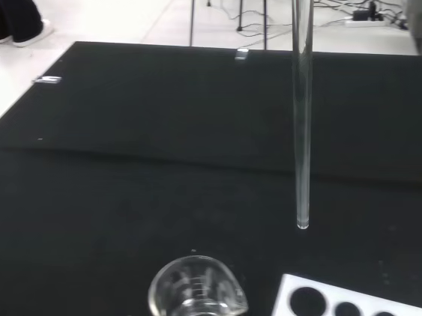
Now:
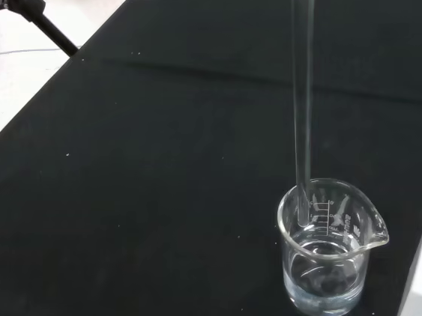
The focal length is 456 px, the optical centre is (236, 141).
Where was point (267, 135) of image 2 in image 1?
[161, 213]
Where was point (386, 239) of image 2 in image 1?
[245, 307]
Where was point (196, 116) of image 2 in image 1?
[94, 199]
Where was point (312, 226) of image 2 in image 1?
[191, 300]
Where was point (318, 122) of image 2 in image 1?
[207, 197]
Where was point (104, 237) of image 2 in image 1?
out of view
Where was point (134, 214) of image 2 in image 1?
[27, 303]
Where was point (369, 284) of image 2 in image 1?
out of view
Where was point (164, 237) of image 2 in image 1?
out of view
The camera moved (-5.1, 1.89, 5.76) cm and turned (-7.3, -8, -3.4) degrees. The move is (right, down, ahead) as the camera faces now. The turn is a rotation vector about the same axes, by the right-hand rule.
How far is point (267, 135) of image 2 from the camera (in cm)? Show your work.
In image 1: (161, 213)
Lens distortion: small
With the camera's turn undone = (161, 213) rotated by (7.3, 8, 3.4) degrees = (224, 151)
Parallax in x = 224 - 267 = -43 px
Pixels from centre = 224 - 236 = -12 px
Depth = (focal length * move right - pixels from centre * move ahead) / parallax = (456 * (-5.1) - (-12) * 5.76) / (-43) = (-2325.6 - (-69.12)) / (-43) = -2256.48 / (-43) = 52.5 cm
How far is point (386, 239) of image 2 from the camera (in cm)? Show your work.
In image 1: (245, 307)
Lens distortion: small
With the camera's turn undone = (245, 307) rotated by (7.3, 8, 3.4) degrees = (300, 247)
Parallax in x = 300 - 386 = -86 px
Pixels from centre = 300 - 236 = 64 px
Depth = (focal length * move right - pixels from centre * move ahead) / parallax = (456 * (-5.1) - 64 * 5.76) / (-86) = (-2325.6 - 368.64) / (-86) = -2694.24 / (-86) = 31.3 cm
